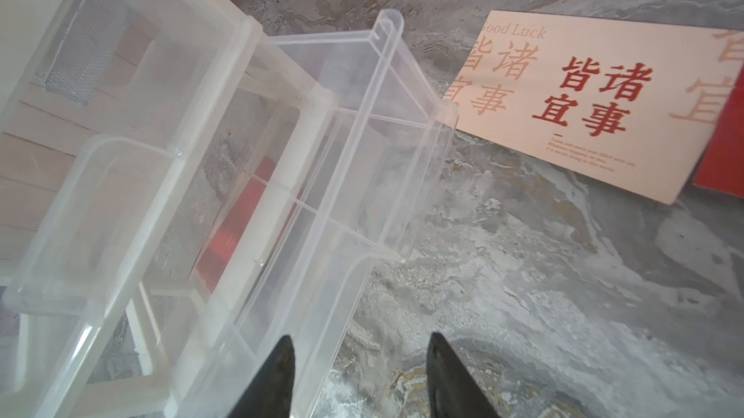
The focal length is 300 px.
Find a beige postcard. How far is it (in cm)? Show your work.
Pixel: (602, 96)
Edge pixels: (563, 167), (616, 20)
Apparent span = sqrt((616 - 563)^2 + (167 - 20)^2) = 156 px
True span ≈ 9.1 cm
Distance from the camera = focal length * true span / apparent span = 300 * 9.1 / 156 = 17.5 cm
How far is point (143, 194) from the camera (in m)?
0.155
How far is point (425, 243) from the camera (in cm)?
21.2
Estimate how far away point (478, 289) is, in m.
0.183
